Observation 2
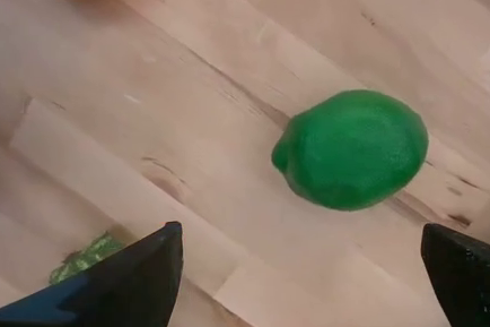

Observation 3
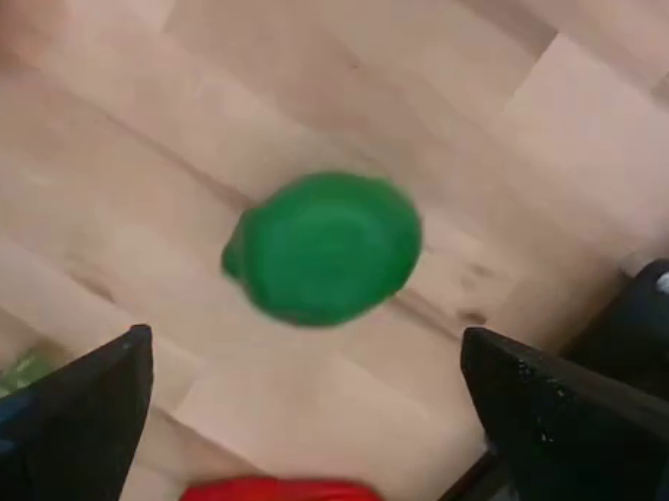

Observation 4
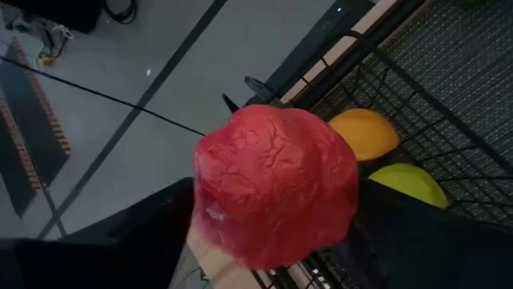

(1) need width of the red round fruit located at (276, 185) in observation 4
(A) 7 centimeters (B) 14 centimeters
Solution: A
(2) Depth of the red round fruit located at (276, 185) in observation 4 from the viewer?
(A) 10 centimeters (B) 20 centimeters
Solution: A
